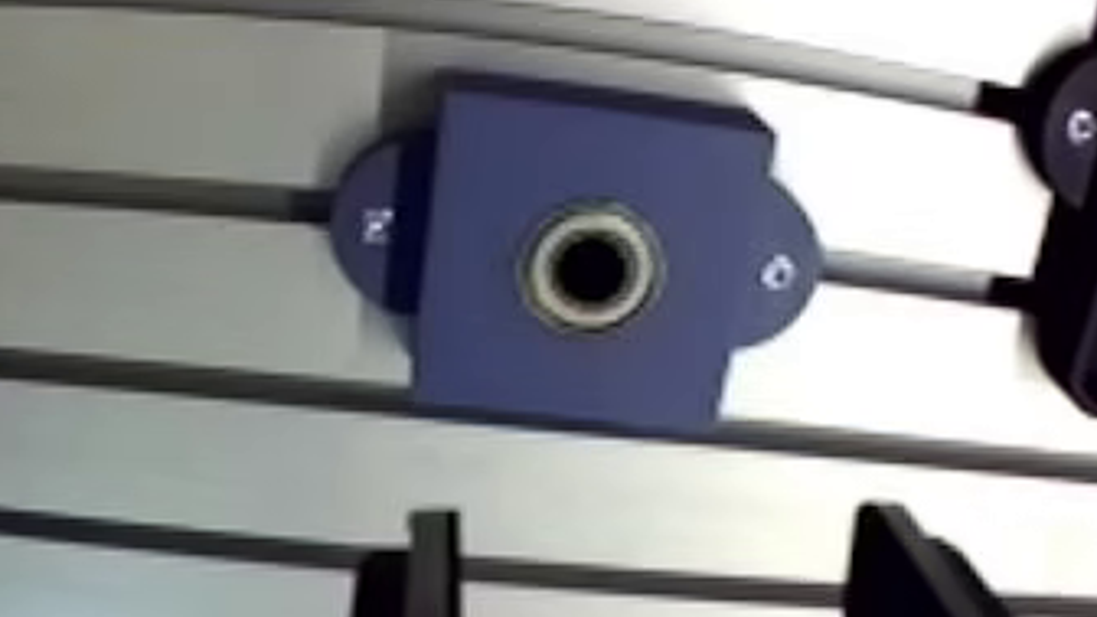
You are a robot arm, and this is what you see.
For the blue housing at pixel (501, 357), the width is 3.1 inches.
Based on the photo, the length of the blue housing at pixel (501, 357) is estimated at 4.7 inches.
